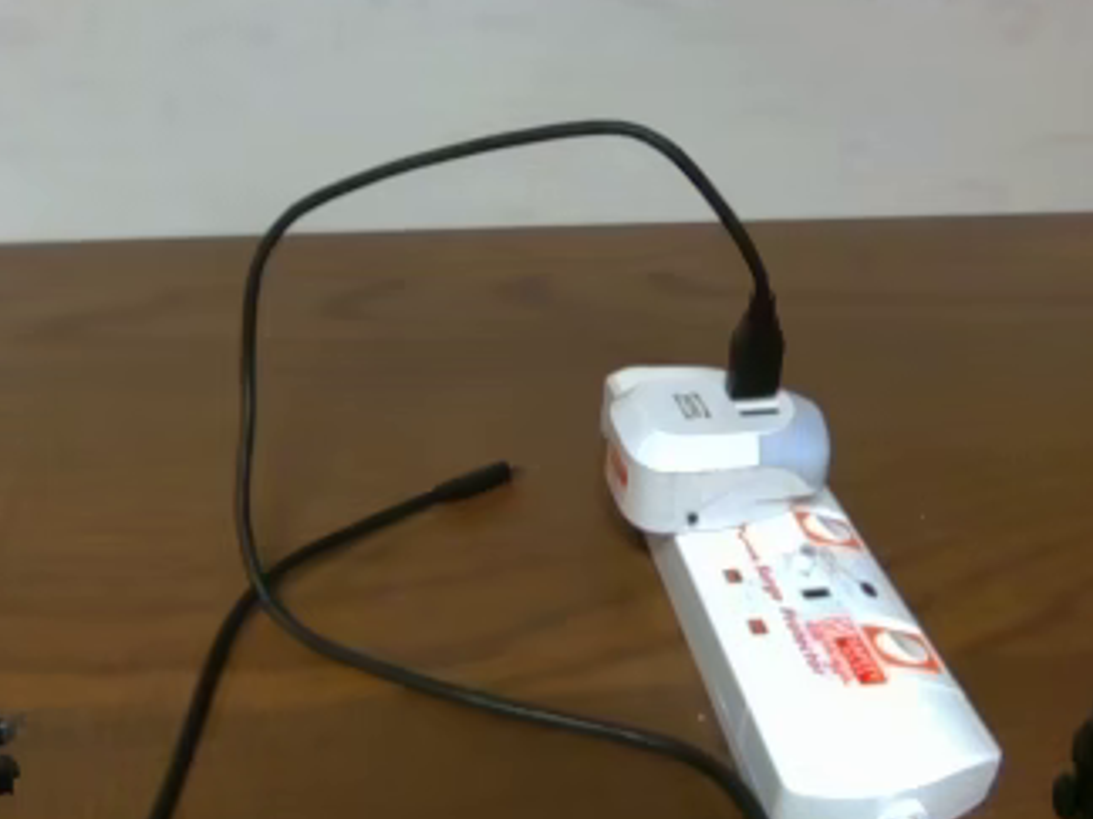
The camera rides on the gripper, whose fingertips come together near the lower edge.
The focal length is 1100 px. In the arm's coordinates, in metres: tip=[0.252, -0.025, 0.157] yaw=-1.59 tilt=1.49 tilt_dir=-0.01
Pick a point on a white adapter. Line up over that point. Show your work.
White adapter: at (710, 460)
Going straight down, the gripper lands: below the image
Offset right in the image ≈ 0.062 m
Offset up in the image ≈ 0.225 m
Image right, in the arm's axes = (cos(yaw), sin(yaw)) = (cos(-1.59), sin(-1.59)) = (-0.019, -1.000)
Image up, in the arm's axes = (-sin(yaw), cos(yaw)) = (1.000, -0.019)
Move = offset right · image right + offset up · image up = 0.062 · (-0.019, -1.000) + 0.225 · (1.000, -0.019) = (0.224, -0.066) m
New position = tip + move = (0.252, -0.025) + (0.224, -0.066) = (0.476, -0.091) m
Distance to move = √(0.224² + (-0.066)²) = 0.234 m
Lined up before the move (within 0.02 m)? 0.234 ≥ 0.02, so no
